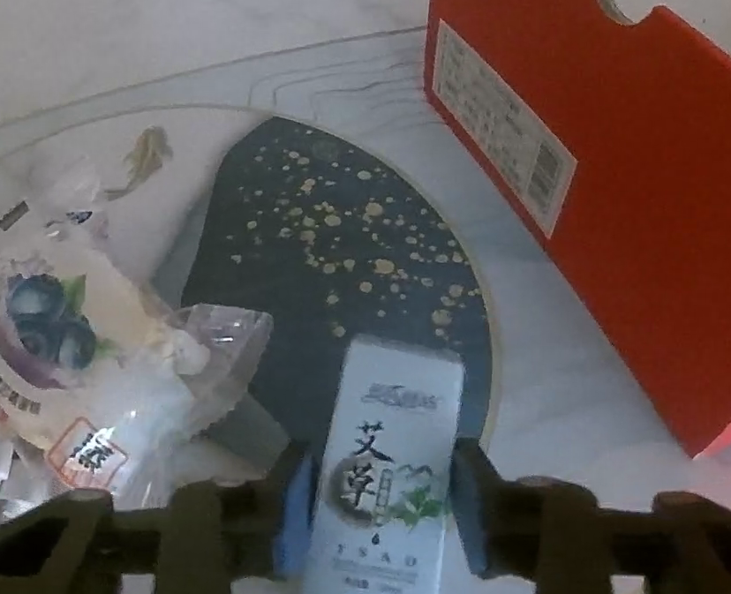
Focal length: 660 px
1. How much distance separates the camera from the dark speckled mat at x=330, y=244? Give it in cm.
Somewhere near 23.6 cm.
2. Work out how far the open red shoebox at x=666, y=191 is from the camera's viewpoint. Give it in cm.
It's roughly 16.7 cm from the lens.
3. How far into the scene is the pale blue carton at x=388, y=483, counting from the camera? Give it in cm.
I'd estimate 13.3 cm.
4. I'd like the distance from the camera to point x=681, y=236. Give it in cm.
Depth: 16.6 cm.
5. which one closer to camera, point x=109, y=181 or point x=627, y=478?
Point x=627, y=478, it seems.
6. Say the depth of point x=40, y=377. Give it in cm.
Close to 15.3 cm.
